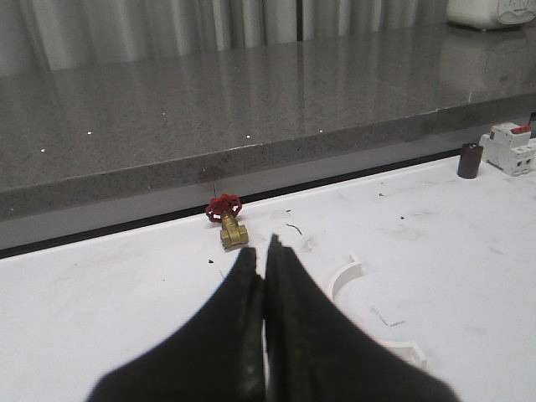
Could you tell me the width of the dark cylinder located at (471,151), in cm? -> 2.9
